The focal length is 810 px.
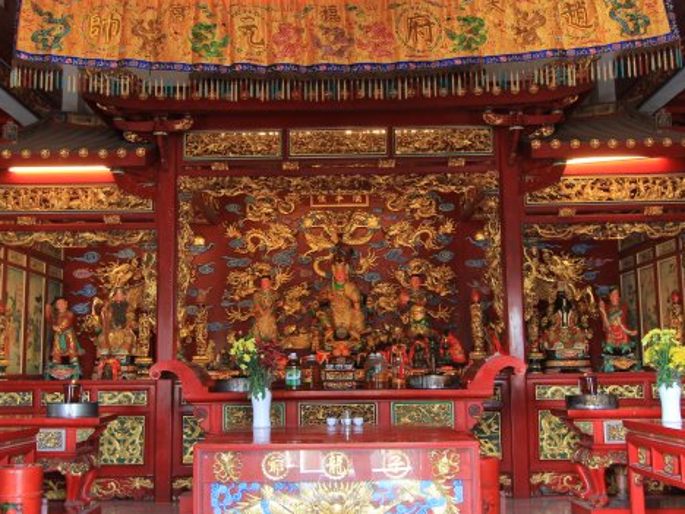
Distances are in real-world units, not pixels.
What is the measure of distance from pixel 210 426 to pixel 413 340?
3039mm

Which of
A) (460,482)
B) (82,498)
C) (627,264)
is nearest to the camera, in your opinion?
(460,482)

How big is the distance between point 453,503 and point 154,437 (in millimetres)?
4051

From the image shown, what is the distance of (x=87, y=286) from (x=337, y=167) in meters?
3.68

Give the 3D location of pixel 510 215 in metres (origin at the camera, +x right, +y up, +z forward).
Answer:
(1.49, 0.36, 7.25)

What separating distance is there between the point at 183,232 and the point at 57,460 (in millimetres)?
2346

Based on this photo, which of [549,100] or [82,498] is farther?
[549,100]

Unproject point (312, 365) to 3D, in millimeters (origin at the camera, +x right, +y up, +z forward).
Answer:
(-310, -1113, 8294)

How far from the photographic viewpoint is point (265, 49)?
648 centimetres

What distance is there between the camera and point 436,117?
730cm

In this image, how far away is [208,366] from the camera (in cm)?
812

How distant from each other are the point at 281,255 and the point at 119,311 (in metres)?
1.83

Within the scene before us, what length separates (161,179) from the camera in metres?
7.24

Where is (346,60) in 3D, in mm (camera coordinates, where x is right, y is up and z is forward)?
(27, 1567, 6496)

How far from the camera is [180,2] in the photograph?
649 cm

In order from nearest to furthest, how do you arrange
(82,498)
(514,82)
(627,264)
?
1. (82,498)
2. (514,82)
3. (627,264)

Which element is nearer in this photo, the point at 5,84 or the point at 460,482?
the point at 460,482

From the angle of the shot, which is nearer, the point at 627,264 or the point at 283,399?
the point at 283,399

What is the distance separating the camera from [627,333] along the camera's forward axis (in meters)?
7.89

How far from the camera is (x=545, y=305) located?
347 inches

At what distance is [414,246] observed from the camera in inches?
352

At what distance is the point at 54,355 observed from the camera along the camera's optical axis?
26.6 feet

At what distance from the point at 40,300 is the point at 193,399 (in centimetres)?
407
